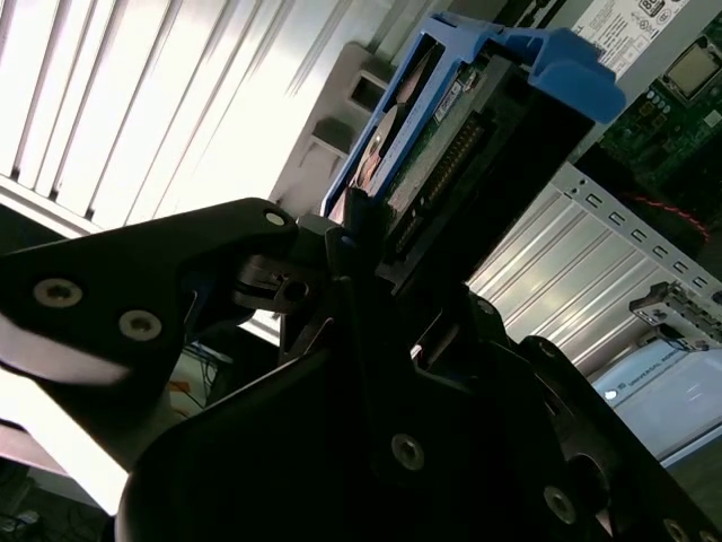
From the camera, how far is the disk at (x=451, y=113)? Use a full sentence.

The image puts the disk at (x=451, y=113) at a depth of 12.4 centimetres.

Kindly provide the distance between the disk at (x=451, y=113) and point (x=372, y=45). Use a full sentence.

The distance from the disk at (x=451, y=113) to point (x=372, y=45) is 31.2 centimetres.

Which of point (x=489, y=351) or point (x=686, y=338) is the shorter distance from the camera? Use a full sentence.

The nearer to the camera, of point (x=489, y=351) and point (x=686, y=338), is point (x=489, y=351).

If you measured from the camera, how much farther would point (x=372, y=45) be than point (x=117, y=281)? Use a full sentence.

The depth gap between point (x=117, y=281) and the farther point (x=372, y=45) is 31.8 centimetres.

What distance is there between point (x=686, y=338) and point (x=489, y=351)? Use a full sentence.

Measured in 3D, the distance from point (x=686, y=338) to point (x=489, y=351) is 39.7 centimetres.

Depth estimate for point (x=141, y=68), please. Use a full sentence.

Point (x=141, y=68) sits 41.1 centimetres from the camera.

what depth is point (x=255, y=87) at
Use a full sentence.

The camera is separated from point (x=255, y=87) by 41.7 centimetres.

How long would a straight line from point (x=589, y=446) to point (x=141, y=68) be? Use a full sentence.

The 3D distance between point (x=589, y=446) and point (x=141, y=68) comes to 46.1 centimetres.

